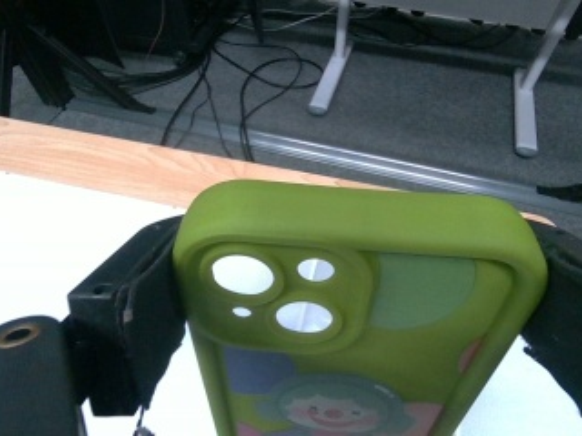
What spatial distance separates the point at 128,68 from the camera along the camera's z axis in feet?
5.303

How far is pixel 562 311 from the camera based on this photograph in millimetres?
71

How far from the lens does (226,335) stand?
88mm

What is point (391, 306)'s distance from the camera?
79mm

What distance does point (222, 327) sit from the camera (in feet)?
0.286

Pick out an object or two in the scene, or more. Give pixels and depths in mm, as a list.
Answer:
- lime-green phone case (359,318): 80 mm

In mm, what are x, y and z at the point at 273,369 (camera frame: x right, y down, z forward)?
(-4, 37, 95)

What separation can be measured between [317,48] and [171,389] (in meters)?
1.679

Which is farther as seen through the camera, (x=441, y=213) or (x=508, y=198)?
(x=508, y=198)

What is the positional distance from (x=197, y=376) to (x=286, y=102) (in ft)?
4.418

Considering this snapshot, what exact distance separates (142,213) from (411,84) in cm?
144.0

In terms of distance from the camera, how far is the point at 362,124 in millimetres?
1458

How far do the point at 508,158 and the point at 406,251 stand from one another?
58.64 inches

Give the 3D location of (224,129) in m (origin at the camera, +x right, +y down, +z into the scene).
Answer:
(-0.238, -0.320, 1.442)

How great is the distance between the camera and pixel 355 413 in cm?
10.6

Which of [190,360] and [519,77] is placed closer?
[190,360]

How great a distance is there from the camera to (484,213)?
0.073 meters
